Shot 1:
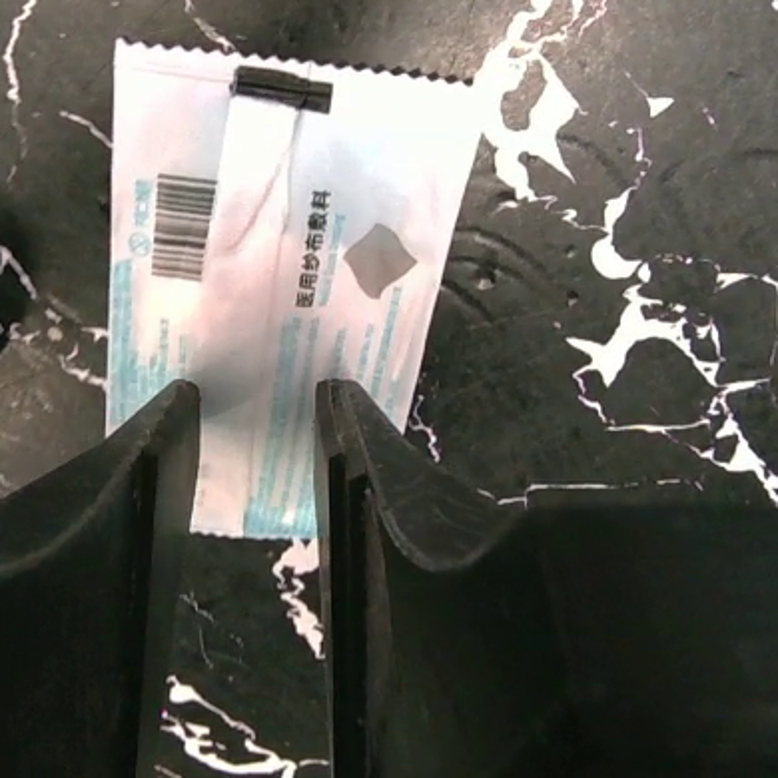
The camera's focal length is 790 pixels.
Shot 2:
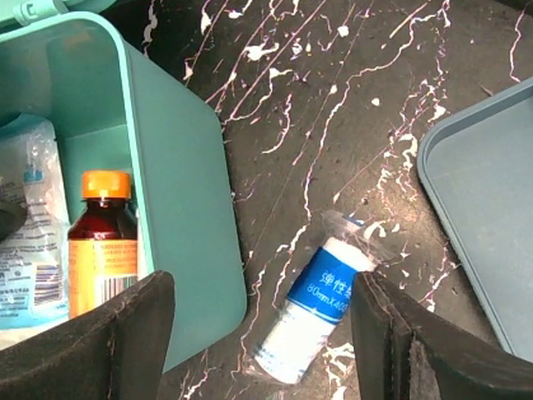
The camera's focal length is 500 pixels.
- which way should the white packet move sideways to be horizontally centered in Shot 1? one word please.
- Right
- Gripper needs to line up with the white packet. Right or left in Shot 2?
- Left
